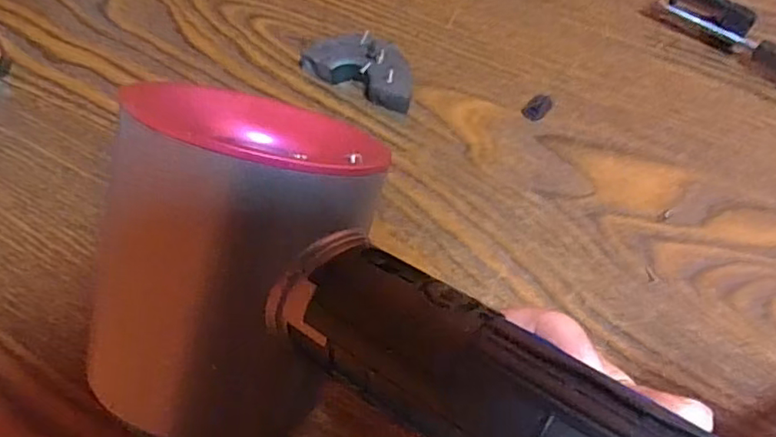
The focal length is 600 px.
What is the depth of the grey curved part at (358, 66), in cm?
30.6
